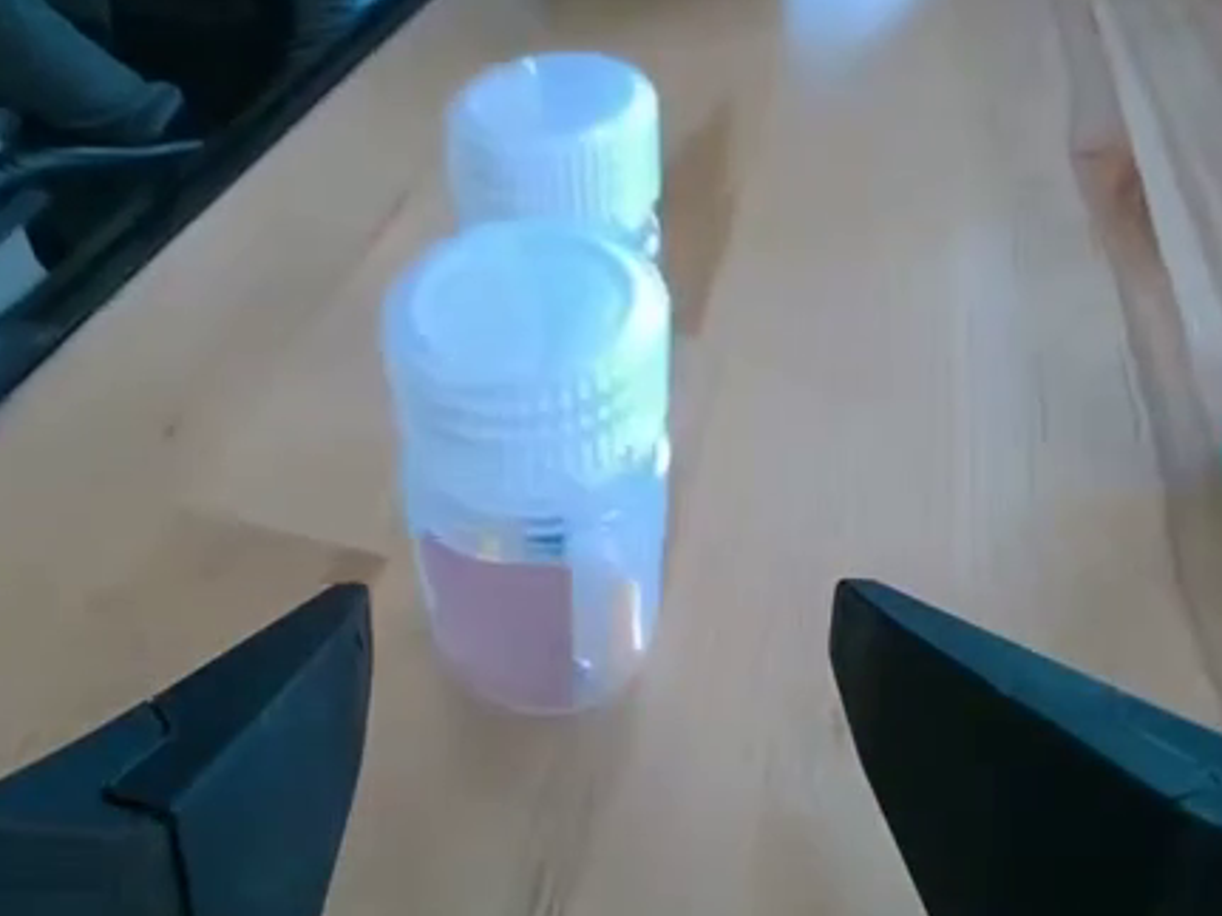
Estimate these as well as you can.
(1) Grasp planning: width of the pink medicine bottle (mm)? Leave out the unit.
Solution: 32
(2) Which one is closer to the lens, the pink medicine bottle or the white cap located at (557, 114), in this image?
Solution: pink medicine bottle
